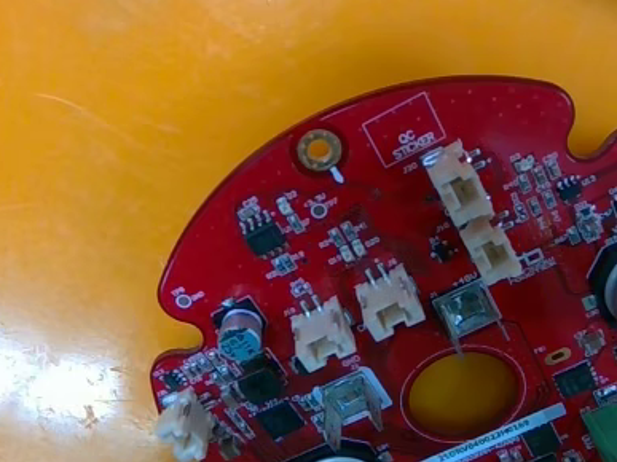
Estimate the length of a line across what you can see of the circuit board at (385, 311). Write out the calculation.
Real size ≈ 7.0 cm
Opposite edges: (162, 304), (610, 320)
Size in the image = √((610 − 162)² + (320 − 304)²) = 448 px
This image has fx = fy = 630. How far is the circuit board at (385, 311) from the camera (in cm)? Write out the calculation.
Depth = focal length × real size / size in the image = 630 × 7.0 / 448 = 9.8 cm
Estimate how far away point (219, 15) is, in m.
0.10
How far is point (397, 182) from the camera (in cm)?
8.8
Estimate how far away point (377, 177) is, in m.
0.09
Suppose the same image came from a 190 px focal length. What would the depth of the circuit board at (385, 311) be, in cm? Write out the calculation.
Depth = focal length × real size / size in the image = 190 × 7.0 / 448 = 3.0 cm
